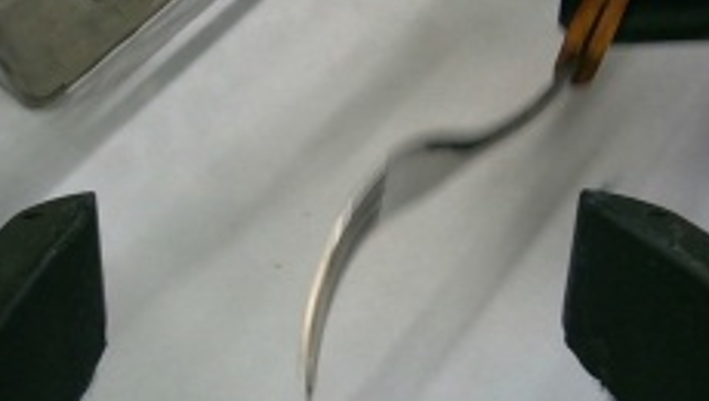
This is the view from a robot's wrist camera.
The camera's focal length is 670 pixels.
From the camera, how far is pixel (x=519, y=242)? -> 0.242 m.
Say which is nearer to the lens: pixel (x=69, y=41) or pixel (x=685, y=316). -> Pixel (x=685, y=316).
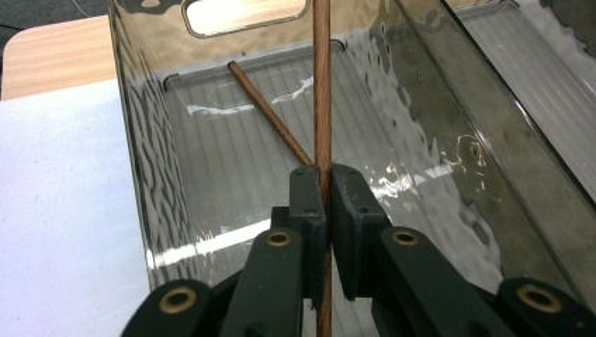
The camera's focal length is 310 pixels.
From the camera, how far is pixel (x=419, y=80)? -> 0.174 m.
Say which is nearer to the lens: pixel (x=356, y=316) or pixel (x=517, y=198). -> Pixel (x=517, y=198).
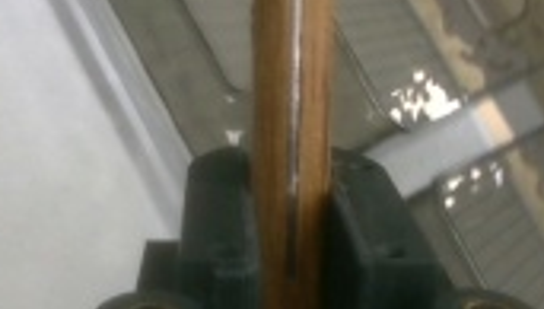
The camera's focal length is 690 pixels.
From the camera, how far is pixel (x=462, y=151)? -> 0.410 m.
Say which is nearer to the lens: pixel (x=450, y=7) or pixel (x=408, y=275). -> Pixel (x=408, y=275).
